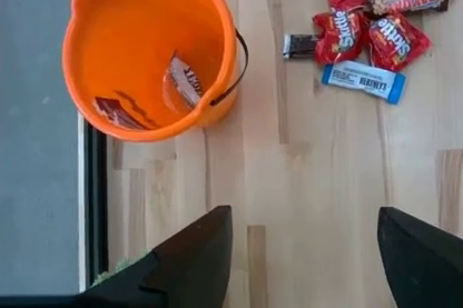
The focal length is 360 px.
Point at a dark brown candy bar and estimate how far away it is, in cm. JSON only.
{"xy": [298, 45], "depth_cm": 43.1}
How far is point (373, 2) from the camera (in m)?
0.411
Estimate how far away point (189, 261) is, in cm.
7.0
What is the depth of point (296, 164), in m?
0.432
